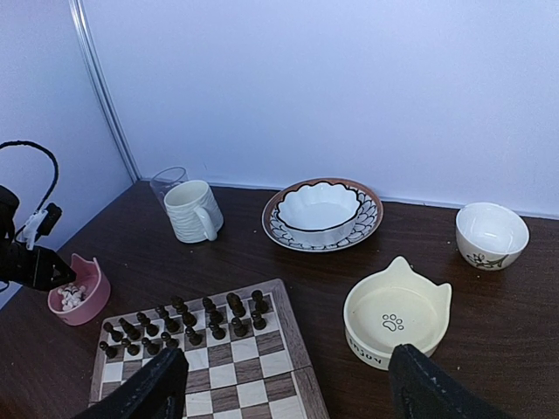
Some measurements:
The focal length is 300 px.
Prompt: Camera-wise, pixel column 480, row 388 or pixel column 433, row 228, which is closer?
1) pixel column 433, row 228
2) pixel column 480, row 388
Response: 2

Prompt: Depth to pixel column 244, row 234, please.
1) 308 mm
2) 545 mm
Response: 2

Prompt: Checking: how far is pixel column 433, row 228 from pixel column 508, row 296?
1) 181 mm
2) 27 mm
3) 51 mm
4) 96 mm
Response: 1

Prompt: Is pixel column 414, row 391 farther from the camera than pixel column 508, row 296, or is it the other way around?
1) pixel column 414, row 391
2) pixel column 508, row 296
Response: 2

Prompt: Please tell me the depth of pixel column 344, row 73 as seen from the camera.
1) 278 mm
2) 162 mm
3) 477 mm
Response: 3

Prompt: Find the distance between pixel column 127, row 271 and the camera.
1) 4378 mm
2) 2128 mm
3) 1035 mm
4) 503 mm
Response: 4

